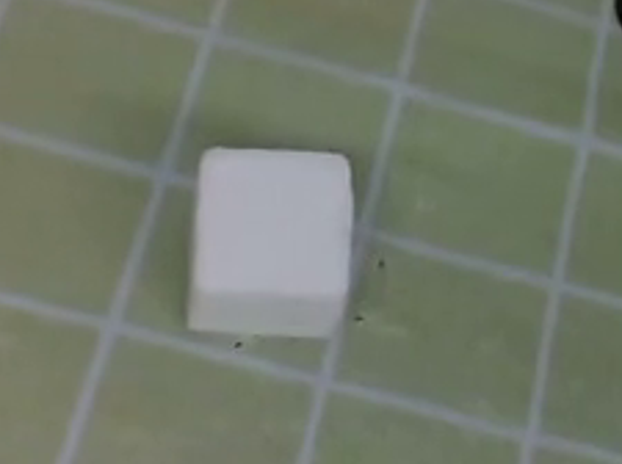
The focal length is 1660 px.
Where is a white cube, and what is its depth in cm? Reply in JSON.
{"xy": [275, 208], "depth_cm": 38.3}
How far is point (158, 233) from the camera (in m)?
0.407
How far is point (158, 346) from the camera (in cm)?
39.1
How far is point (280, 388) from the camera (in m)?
0.393
